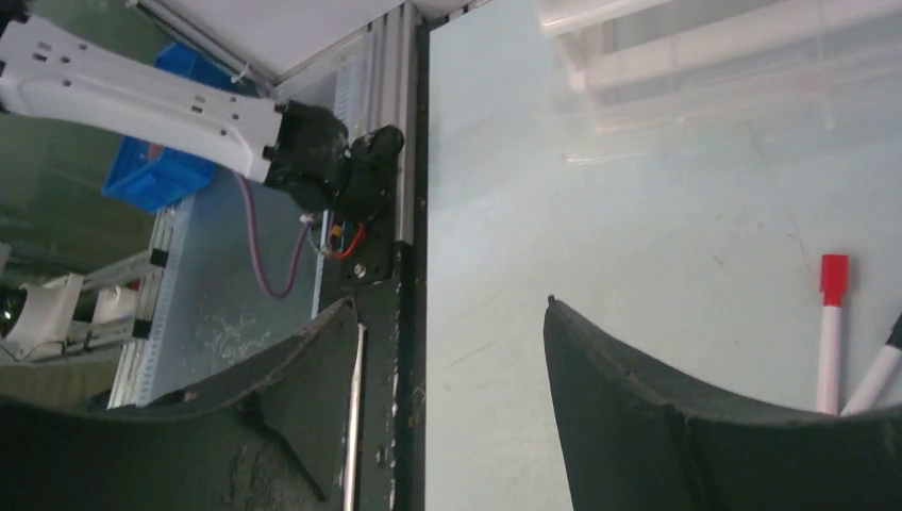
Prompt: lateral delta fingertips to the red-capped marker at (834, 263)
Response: right by 242 mm

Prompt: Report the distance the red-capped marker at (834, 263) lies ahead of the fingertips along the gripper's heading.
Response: approximately 95 mm

